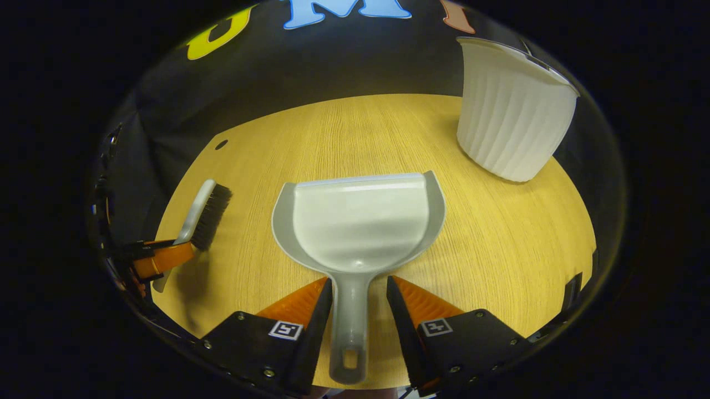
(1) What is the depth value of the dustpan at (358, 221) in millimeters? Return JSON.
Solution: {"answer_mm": 203}
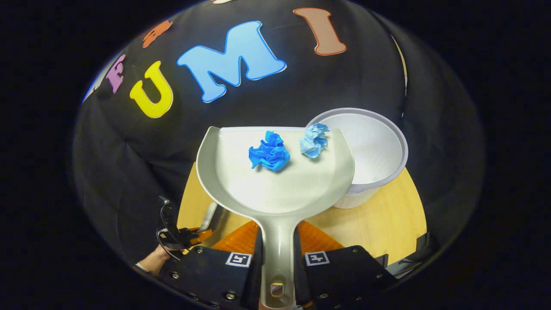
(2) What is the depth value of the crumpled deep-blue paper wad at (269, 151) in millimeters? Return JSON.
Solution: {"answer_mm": 178}
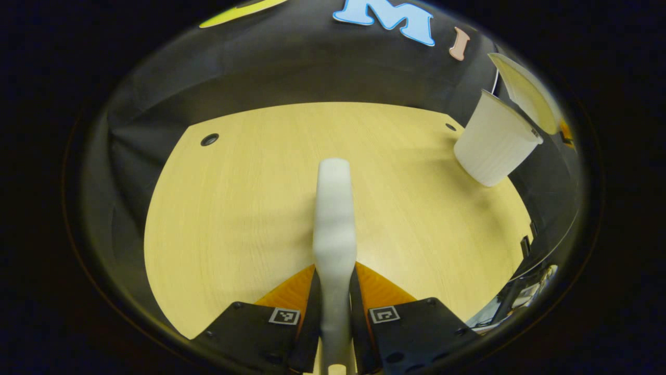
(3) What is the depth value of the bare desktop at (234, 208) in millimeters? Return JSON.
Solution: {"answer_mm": 258}
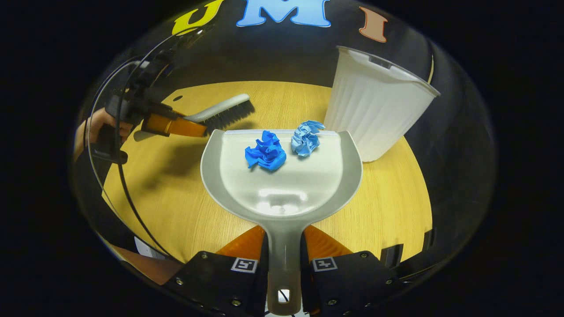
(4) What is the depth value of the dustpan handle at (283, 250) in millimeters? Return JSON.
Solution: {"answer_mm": 95}
